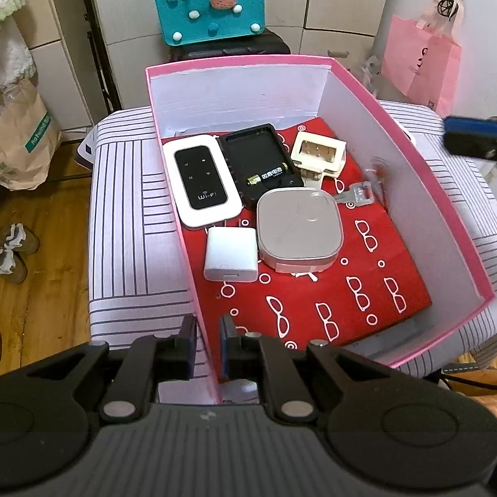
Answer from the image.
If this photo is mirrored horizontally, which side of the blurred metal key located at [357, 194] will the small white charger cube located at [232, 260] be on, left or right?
Right.
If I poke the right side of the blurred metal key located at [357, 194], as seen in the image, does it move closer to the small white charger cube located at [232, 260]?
Yes.
